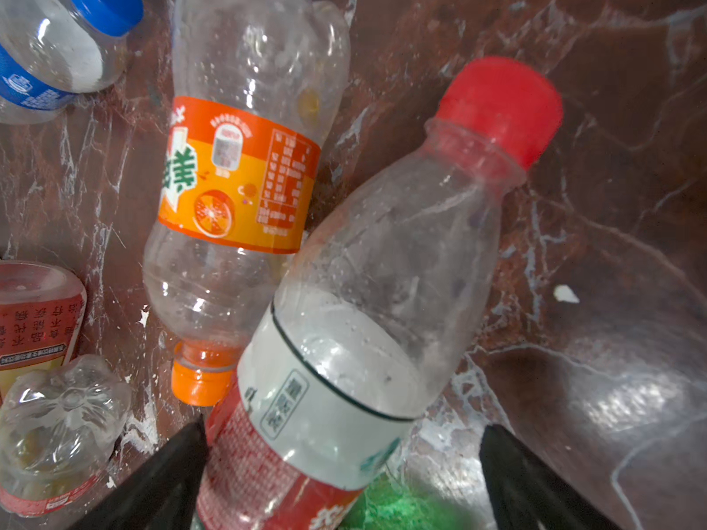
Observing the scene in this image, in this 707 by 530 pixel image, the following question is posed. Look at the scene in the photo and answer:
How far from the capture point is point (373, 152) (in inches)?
5.30

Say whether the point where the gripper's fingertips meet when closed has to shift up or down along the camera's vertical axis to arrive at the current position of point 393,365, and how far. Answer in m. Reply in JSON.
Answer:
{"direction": "up", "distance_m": 0.027}

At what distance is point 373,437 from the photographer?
7.6 cm

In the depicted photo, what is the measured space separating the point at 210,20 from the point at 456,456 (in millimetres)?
175

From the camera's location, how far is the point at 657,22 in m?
0.10

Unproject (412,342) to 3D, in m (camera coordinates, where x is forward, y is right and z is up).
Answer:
(0.077, 0.015, -0.019)

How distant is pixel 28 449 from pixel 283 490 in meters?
0.18

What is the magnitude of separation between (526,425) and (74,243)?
1.079 feet

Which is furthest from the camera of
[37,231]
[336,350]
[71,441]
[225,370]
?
[37,231]

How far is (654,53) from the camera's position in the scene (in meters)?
0.10

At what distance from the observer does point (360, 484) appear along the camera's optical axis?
0.08 metres

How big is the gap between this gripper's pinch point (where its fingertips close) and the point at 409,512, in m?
0.07

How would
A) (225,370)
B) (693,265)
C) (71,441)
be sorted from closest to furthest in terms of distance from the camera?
(693,265) → (225,370) → (71,441)

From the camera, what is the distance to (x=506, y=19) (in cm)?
11.3

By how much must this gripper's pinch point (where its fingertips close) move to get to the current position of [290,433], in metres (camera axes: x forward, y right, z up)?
(-0.017, -0.011, 0.010)

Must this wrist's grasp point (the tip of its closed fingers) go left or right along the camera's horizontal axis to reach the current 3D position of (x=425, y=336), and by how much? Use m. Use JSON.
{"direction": "right", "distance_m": 0.024}

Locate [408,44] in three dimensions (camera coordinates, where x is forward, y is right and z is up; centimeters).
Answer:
(12.7, 2.3, 8.6)

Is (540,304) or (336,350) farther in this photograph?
(540,304)

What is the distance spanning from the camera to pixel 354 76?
137 millimetres

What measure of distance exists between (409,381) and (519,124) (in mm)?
70

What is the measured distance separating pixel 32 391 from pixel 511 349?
24.9 cm

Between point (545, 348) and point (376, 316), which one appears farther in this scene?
point (545, 348)

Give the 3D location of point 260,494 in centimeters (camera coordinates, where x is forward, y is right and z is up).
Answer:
(7.9, -2.5, -5.8)

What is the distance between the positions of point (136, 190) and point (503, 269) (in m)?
0.23

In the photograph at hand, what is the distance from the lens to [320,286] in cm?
8.5

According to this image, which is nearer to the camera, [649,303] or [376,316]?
[376,316]

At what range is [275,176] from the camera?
10.1 cm
